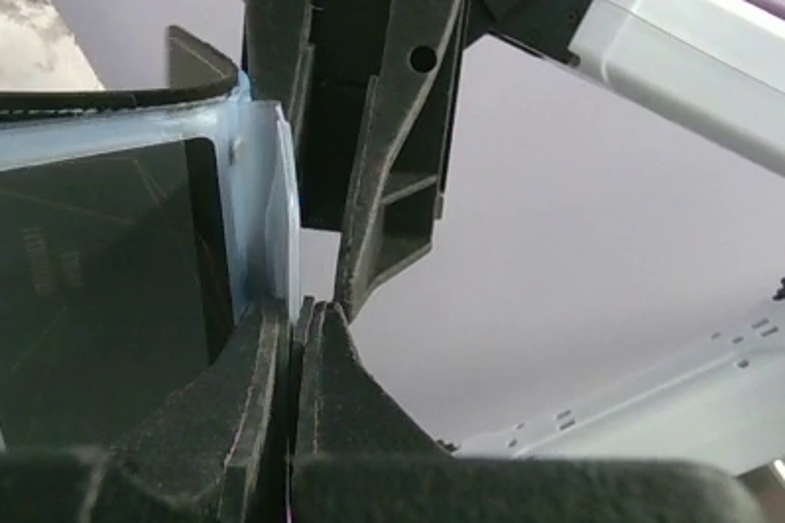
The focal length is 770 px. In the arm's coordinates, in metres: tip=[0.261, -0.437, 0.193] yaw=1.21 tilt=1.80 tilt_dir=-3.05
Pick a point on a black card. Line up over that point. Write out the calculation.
Black card: at (93, 256)
Spot straight below the gripper: (112, 407)
Error right in the picture ≈ -0.028 m
Error up in the picture ≈ 0.009 m
Picture right, in the arm's axes = (cos(yaw), sin(yaw)) = (cos(1.21), sin(1.21)) = (0.353, 0.936)
Picture up, in the arm's axes = (-sin(yaw), cos(yaw)) = (-0.936, 0.353)
Move = error right × picture right + error up × picture up = -0.028 × (0.353, 0.936) + 0.009 × (-0.936, 0.353) = (-0.018, -0.023) m
Goal = tip + move = (0.261, -0.437) + (-0.018, -0.023) = (0.243, -0.460) m
Length of the move = √((-0.018)² + (-0.023)²) = 0.029 m
Lined up before moving (within 0.02 m)? 0.029 ≥ 0.02, so no
